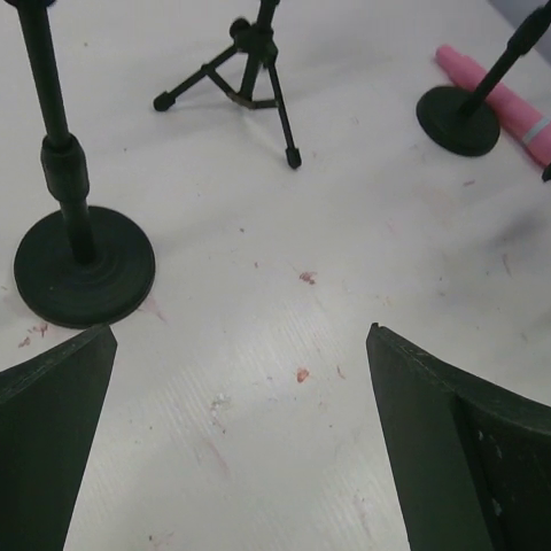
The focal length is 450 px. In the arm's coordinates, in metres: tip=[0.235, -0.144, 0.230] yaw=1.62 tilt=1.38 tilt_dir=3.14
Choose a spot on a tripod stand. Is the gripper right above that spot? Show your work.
Tripod stand: at (251, 39)
Where the gripper would land: (184, 443)
Gap right in the picture ≈ 0.027 m
Gap up in the picture ≈ 0.335 m
Picture right, in the arm's axes = (cos(yaw), sin(yaw)) = (cos(1.62), sin(1.62)) = (-0.049, 0.999)
Picture up, in the arm's axes = (-sin(yaw), cos(yaw)) = (-0.999, -0.049)
Move = gap right * picture right + gap up * picture up = 0.027 * (-0.049, 0.999) + 0.335 * (-0.999, -0.049) = (-0.336, 0.011) m
New position = tip + move = (0.235, -0.144) + (-0.336, 0.011) = (-0.101, -0.133) m
Distance to move = sqrt((-0.336)^2 + 0.011^2) = 0.336 m
Lined up (within 0.02 m)? 0.336 >= 0.02, so no
